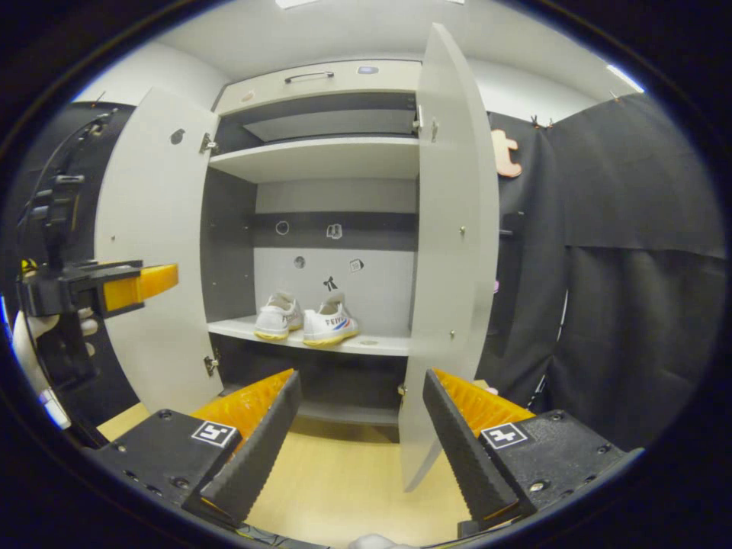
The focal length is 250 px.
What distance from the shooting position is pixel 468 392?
109 millimetres

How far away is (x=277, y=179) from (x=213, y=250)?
30.1 centimetres

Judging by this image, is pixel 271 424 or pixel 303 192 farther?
pixel 303 192

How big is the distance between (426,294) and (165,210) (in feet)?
1.61

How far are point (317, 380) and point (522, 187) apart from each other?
1124mm

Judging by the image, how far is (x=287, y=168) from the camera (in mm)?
540

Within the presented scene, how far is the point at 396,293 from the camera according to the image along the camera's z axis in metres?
0.68

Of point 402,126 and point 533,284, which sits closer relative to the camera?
point 402,126

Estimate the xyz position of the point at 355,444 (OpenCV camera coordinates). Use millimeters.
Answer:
(-23, 486, 474)

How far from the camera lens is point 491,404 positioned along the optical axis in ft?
0.30

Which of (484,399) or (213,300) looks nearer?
(484,399)

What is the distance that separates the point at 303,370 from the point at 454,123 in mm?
737

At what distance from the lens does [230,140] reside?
46.9 centimetres

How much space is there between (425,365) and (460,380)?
0.559ft

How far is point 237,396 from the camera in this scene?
0.10m

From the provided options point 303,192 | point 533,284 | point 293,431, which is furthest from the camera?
point 533,284

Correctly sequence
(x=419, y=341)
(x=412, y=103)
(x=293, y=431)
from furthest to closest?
(x=293, y=431) → (x=412, y=103) → (x=419, y=341)

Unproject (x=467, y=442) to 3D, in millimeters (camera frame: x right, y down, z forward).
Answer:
(40, 73, 67)

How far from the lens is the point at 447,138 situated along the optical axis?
213 mm

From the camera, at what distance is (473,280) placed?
0.538ft

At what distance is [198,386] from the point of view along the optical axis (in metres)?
0.40

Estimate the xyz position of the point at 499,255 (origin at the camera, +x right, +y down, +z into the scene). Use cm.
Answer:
(53.9, -8.9, 88.4)

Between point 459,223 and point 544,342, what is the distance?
1079 millimetres
